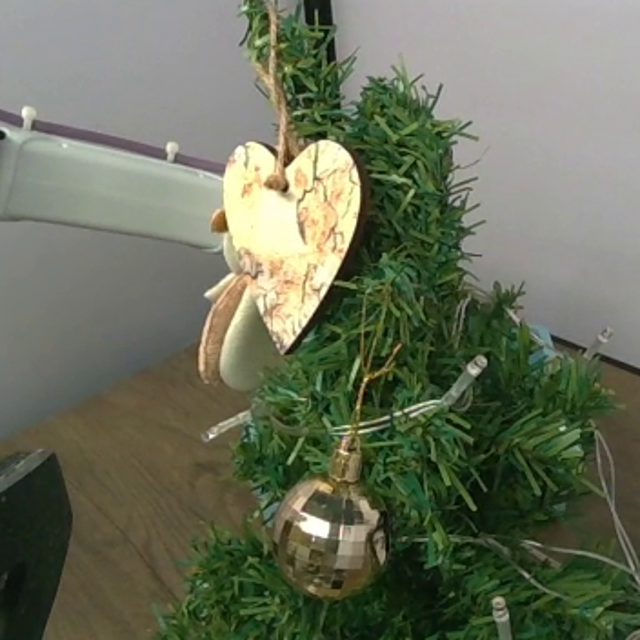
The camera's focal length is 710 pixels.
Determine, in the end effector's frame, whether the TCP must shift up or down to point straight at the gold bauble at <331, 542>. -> It's down.
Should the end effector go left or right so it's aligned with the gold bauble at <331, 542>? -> That's left.
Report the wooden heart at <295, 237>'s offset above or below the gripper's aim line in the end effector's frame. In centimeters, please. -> Go 3.6 centimeters down.
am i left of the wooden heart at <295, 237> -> nope
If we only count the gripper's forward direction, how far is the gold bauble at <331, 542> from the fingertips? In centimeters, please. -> The gold bauble at <331, 542> is 8.0 centimeters ahead.
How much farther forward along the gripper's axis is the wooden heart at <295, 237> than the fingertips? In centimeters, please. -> Around 15.8 centimeters forward.
